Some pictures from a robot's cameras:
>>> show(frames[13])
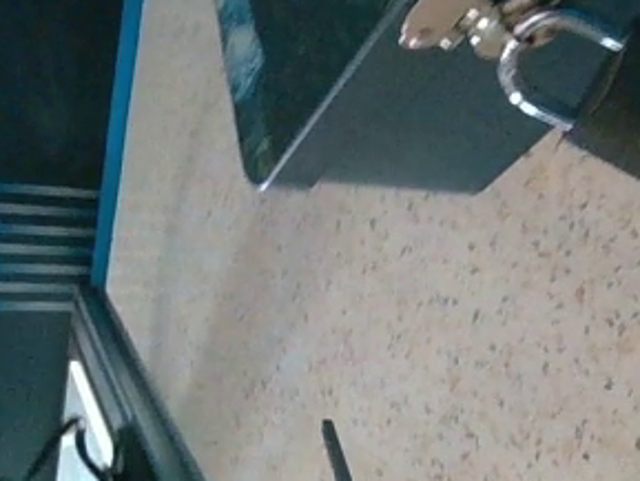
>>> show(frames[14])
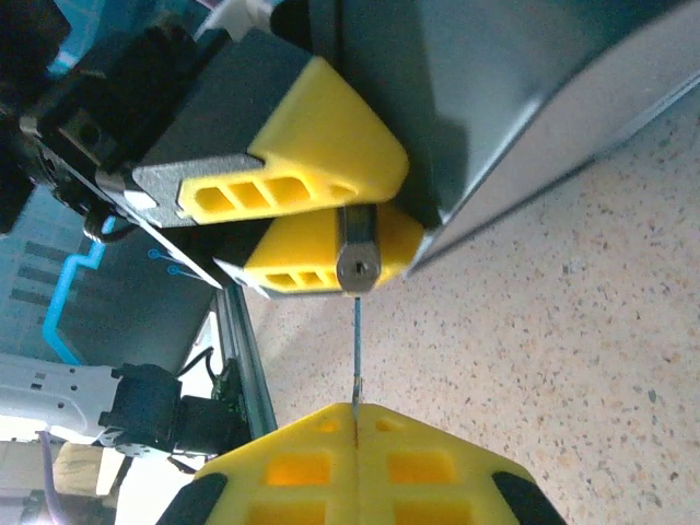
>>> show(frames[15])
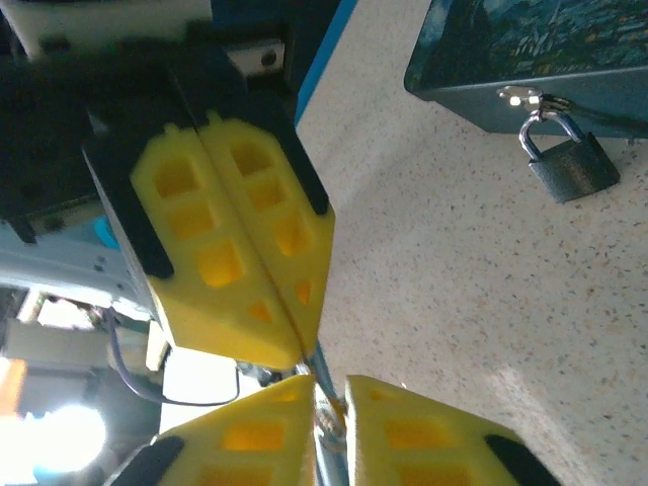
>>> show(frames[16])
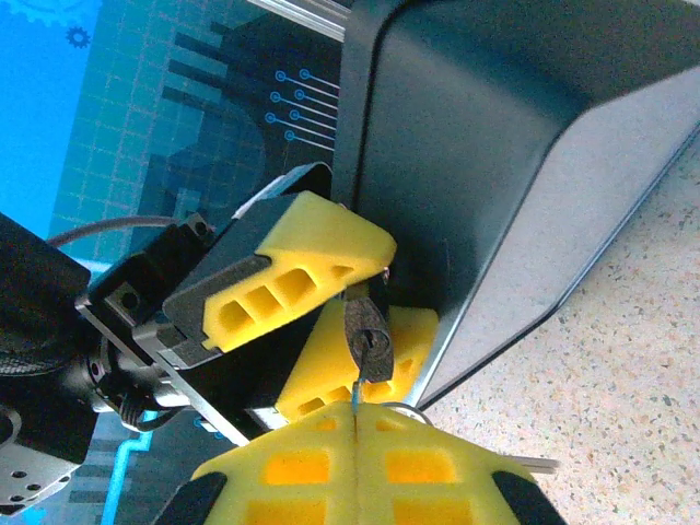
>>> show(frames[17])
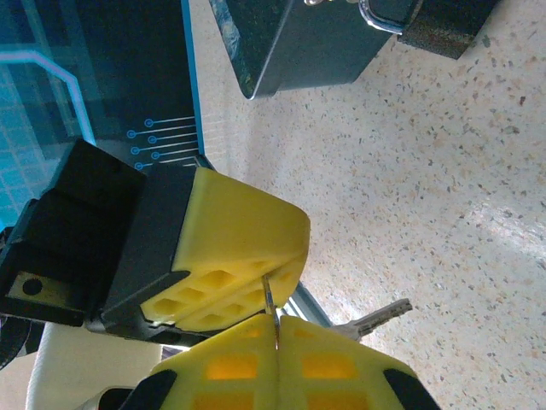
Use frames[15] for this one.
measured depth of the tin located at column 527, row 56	171 mm
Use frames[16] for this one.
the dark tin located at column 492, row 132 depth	108 mm
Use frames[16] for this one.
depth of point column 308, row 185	213 mm
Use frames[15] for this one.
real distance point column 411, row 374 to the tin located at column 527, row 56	211 mm
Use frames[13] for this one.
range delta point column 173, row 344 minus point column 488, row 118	321 mm
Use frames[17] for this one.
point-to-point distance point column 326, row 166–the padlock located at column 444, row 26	149 mm
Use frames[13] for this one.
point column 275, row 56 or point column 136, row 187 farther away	point column 136, row 187
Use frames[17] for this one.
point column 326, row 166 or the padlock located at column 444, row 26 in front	the padlock located at column 444, row 26
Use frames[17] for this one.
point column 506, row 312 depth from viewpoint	159 mm
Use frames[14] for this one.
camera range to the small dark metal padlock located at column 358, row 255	121 mm
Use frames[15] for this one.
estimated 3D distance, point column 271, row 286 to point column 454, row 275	207 mm
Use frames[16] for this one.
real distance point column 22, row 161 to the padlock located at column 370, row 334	705 mm
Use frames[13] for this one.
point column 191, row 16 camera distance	544 mm
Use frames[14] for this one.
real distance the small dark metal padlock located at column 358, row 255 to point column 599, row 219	158 mm
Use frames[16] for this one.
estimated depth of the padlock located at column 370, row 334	126 mm
